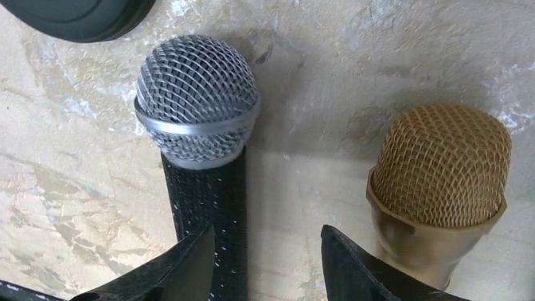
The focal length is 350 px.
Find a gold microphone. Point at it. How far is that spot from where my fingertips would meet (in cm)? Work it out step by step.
Where the fingertips would meet: at (264, 252), depth ~ 14.8 cm
Gold microphone: at (437, 177), depth ~ 11.4 cm
Forward = object depth - fingertip depth = 11.4 - 14.8 = -3.4 cm
Right of the fingertips ~ 5.7 cm
Down from the fingertips ~ -3.0 cm
Straight-line distance = sqrt(forward**2 + right**2 + down**2) = sqrt((-3.4)**2 + 5.7**2 + (-3.0)**2) = 7.3 cm
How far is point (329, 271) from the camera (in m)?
0.13
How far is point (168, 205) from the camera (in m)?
0.23
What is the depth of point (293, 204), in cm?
19.5
